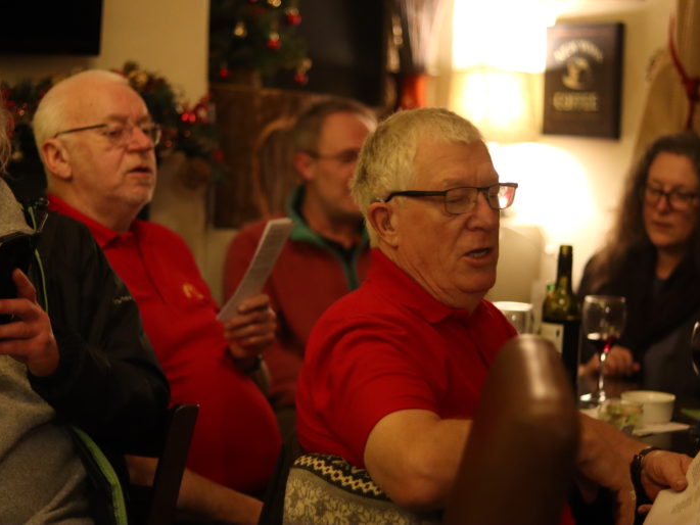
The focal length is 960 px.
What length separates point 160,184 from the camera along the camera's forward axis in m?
3.51

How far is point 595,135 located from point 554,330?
2666mm

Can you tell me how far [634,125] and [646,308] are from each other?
194cm

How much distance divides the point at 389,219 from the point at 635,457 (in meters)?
0.52

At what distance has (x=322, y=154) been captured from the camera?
129 inches

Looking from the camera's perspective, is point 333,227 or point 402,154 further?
point 333,227

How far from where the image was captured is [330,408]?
1.36m

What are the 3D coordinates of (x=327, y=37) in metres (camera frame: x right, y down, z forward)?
(-0.12, -1.19, 5.07)

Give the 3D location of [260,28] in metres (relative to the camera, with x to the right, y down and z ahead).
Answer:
(-0.38, -0.98, 4.04)

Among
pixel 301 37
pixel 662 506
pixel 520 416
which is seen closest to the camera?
pixel 520 416

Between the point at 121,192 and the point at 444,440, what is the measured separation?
1.48 m

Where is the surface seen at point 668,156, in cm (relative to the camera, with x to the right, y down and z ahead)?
(96, -32, 289)

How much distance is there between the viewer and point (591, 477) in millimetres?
1414

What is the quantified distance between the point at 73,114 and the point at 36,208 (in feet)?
2.24

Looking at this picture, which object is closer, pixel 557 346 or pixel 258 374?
pixel 557 346

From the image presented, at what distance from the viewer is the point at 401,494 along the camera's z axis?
1.16m

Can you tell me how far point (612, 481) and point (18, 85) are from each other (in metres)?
2.21

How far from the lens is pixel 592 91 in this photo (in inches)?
181

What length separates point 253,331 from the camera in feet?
8.06

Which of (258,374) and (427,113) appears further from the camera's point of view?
(258,374)

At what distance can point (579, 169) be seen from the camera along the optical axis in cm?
469

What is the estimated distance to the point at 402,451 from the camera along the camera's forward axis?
1158mm

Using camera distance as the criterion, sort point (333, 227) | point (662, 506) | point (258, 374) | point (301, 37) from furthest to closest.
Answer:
point (301, 37), point (333, 227), point (258, 374), point (662, 506)
